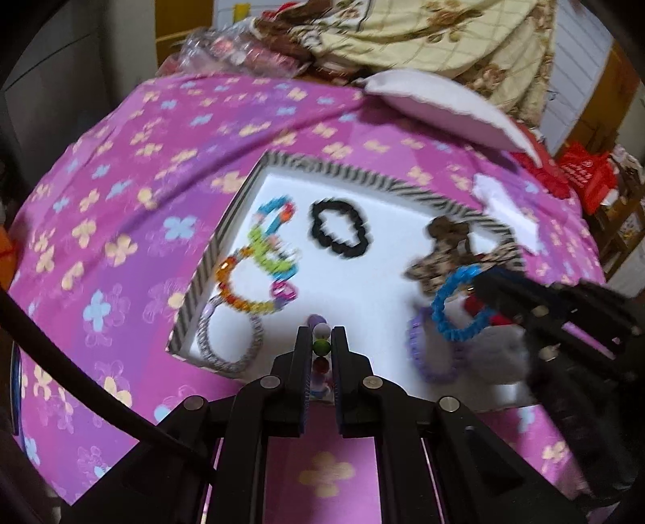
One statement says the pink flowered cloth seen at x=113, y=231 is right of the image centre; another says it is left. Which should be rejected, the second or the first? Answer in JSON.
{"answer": "the first"}
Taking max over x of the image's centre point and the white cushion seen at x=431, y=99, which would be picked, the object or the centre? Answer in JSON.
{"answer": "the object"}
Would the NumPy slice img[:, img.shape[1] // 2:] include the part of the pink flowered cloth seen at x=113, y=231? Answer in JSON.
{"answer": "no"}
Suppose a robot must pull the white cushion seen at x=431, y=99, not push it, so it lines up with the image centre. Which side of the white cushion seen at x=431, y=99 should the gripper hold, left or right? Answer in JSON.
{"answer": "left"}
